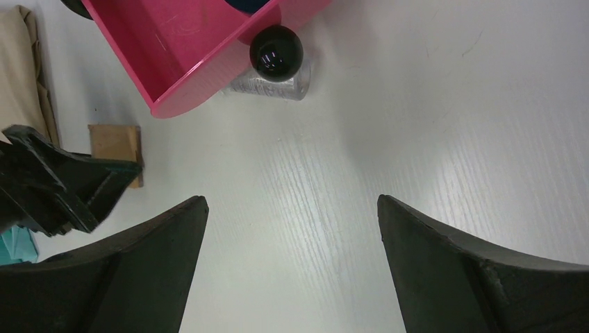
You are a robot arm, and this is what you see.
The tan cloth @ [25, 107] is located 37.4 cm from the end effector's fingertips.
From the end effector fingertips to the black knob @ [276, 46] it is 8.3 cm.
